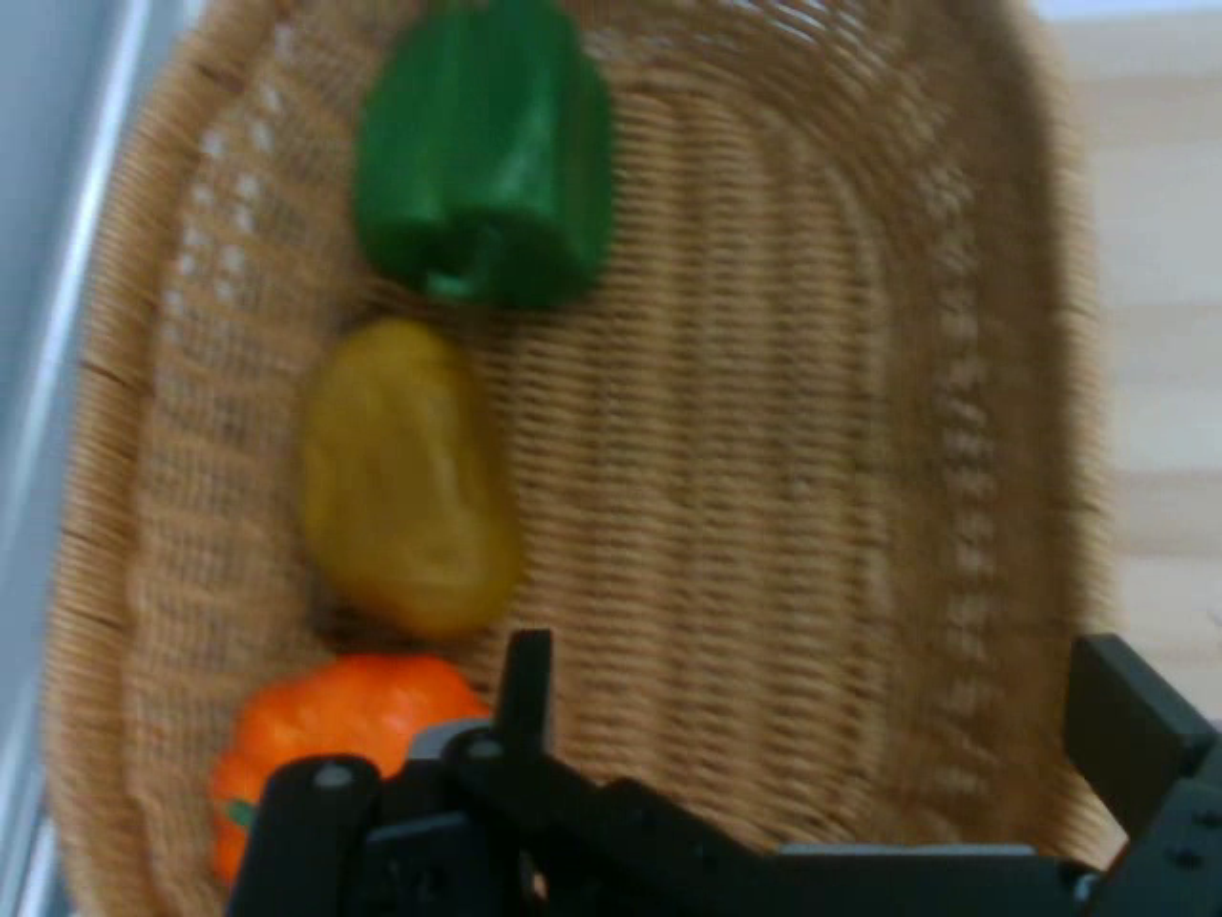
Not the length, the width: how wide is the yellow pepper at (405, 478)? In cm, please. 5.9 centimeters
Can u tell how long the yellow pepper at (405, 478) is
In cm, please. 9.4 centimeters
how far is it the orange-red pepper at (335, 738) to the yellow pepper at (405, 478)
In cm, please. 7.2 centimeters
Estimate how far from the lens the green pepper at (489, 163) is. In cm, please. 31.4 centimeters
